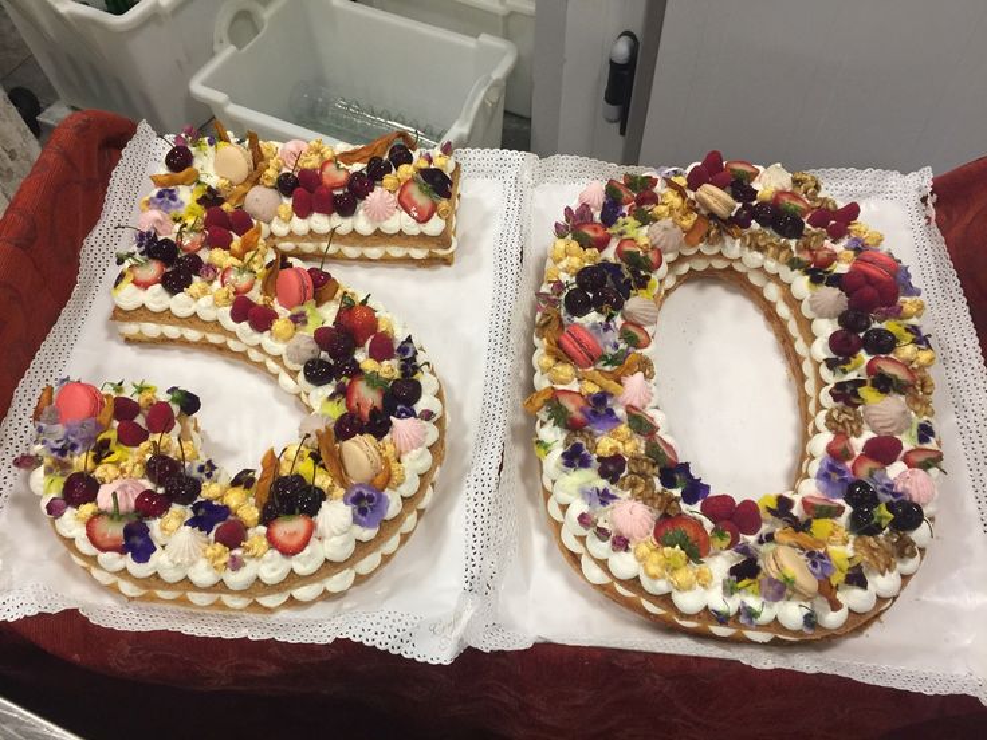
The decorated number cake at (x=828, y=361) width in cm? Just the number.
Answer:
30.8
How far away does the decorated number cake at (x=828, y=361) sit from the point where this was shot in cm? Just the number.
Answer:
96.1
